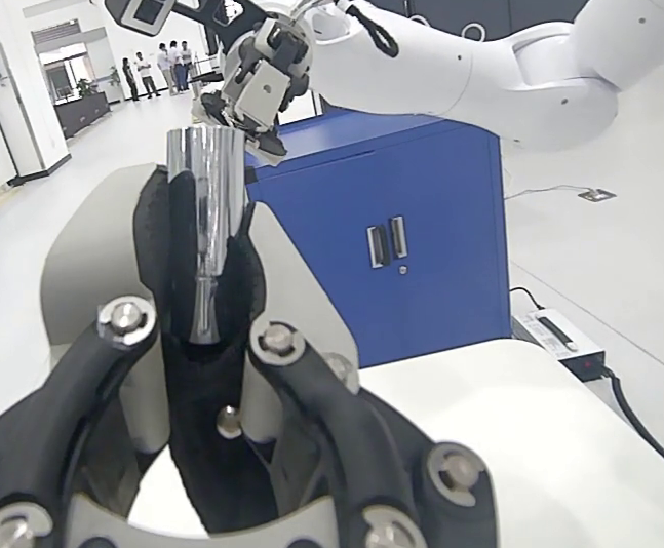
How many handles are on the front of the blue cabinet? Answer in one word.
Two

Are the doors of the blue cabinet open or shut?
Shut

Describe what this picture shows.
A black and grey robot gripper holds a shiny metal cylinder in a bright indoor space, with a blue cabinet, a white robot arm and a few people in the background.

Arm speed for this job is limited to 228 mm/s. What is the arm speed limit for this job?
228 mm/s

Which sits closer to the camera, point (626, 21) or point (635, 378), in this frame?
point (626, 21)

